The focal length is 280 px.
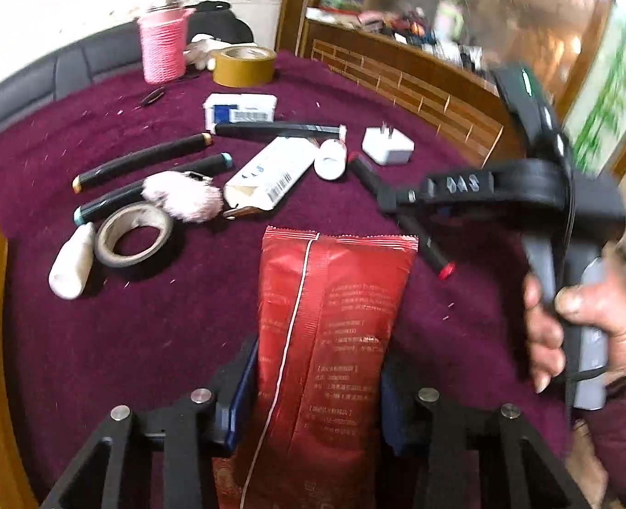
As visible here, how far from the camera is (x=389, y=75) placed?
0.88 metres

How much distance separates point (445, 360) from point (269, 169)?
0.19 metres

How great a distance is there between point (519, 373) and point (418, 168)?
243mm

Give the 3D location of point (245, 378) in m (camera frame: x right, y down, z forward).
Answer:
(-0.022, 0.040, 0.084)

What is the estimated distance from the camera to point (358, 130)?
13.52 inches

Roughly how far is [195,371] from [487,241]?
0.28 m

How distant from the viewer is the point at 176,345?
0.461 ft

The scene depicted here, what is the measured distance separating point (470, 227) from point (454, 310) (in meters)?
0.11

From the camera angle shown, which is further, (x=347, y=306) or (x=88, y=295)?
(x=88, y=295)

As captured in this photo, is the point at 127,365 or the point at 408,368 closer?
the point at 408,368

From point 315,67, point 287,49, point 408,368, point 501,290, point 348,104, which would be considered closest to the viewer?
point 408,368

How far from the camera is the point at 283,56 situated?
1.788 ft

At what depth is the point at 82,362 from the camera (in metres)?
0.12

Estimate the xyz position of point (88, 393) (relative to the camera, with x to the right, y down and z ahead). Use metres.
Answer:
(-0.130, 0.077, 0.108)

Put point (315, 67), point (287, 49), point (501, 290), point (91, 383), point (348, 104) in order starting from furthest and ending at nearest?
1. point (287, 49)
2. point (315, 67)
3. point (348, 104)
4. point (501, 290)
5. point (91, 383)

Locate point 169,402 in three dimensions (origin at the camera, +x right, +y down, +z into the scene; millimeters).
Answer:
(-76, 77, 120)

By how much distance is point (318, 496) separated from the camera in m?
0.07

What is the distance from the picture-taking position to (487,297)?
0.655 feet

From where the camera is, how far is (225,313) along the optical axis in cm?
15.9

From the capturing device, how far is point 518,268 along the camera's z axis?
229 mm

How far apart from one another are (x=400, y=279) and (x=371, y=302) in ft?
0.05

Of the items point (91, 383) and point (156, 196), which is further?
point (156, 196)

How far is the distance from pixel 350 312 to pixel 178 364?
0.10m
